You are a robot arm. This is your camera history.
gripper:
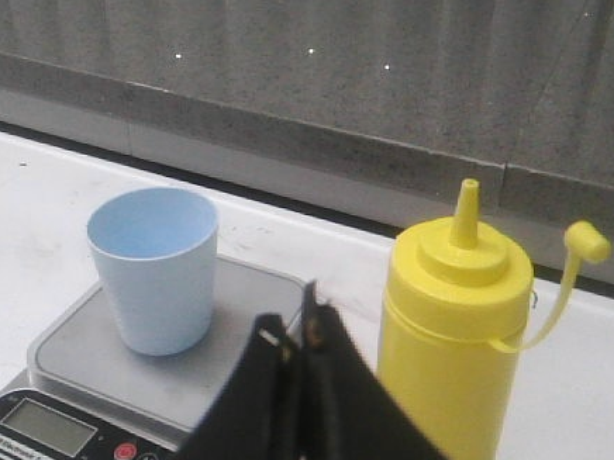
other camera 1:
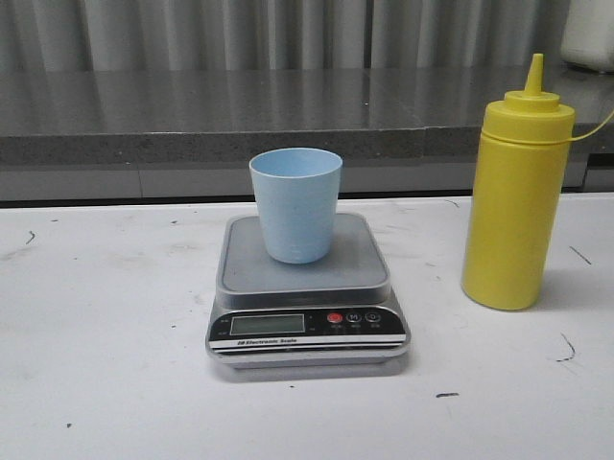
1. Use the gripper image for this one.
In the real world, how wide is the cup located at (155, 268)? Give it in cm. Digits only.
6.5
